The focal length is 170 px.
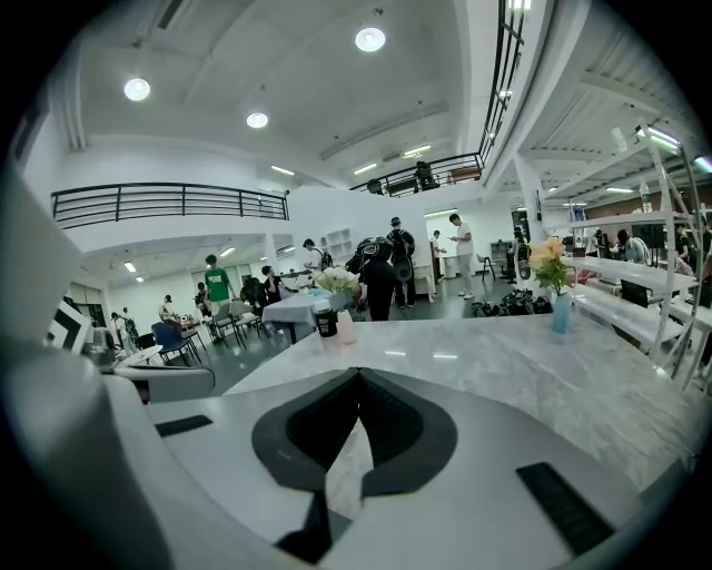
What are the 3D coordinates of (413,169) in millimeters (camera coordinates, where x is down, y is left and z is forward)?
(-3806, -1709, 4614)

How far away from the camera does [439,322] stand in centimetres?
64.3

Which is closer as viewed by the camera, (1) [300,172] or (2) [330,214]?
(2) [330,214]

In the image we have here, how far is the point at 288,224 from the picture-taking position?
4.919 m

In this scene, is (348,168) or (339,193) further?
(348,168)

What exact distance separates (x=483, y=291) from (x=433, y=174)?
12.075ft

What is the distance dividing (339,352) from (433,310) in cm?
256.8

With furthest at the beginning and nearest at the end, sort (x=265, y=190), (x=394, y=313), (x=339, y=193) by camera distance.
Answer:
1. (x=265, y=190)
2. (x=339, y=193)
3. (x=394, y=313)

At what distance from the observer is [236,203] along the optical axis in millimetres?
3454

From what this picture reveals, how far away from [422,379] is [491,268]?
5116mm

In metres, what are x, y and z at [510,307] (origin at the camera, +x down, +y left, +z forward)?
(0.253, -1.926, 1.727)

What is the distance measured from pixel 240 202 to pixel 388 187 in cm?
437.4

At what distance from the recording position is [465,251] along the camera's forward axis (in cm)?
293.1

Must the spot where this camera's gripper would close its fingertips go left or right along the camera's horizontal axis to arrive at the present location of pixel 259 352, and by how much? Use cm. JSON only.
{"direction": "left", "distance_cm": 153.0}

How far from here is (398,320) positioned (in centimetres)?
265.2

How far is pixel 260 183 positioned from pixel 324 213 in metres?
2.569

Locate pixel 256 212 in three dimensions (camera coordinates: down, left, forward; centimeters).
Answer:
(-214.5, 292.1, 406.0)

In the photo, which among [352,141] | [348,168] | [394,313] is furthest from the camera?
[348,168]

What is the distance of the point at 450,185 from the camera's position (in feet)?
13.251

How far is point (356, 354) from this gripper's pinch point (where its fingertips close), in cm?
46.2

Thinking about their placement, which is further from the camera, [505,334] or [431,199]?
[431,199]

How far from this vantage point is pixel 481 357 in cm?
37.3

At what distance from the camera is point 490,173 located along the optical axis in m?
2.831

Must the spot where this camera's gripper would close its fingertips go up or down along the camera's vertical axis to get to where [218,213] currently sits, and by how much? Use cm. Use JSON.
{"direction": "up", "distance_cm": 188.1}

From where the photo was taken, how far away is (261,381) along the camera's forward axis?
0.440m

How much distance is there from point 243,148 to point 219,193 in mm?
1620

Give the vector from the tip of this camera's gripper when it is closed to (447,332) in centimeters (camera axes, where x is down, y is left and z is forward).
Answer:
(10.5, -32.1, 44.6)
